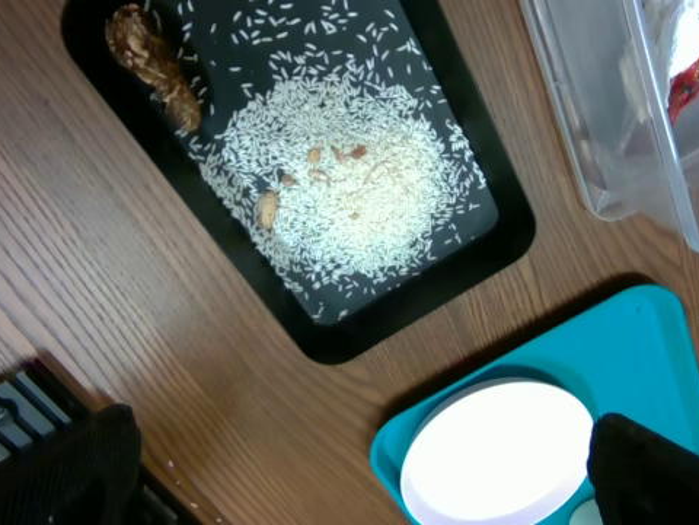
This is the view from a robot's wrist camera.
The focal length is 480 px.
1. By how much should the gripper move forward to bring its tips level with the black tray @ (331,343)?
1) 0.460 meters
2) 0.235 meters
2
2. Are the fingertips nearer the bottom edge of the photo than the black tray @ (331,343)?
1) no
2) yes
2
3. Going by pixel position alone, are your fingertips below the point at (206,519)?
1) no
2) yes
1
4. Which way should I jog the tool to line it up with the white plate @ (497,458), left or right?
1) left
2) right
2
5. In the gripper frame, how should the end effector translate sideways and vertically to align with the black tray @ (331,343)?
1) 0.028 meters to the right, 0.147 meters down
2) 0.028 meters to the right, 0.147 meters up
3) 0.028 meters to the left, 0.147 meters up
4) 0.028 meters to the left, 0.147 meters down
4
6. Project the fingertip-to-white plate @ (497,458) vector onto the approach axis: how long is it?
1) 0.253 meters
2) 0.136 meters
1
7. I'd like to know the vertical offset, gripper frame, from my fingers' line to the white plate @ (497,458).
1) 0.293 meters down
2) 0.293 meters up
1
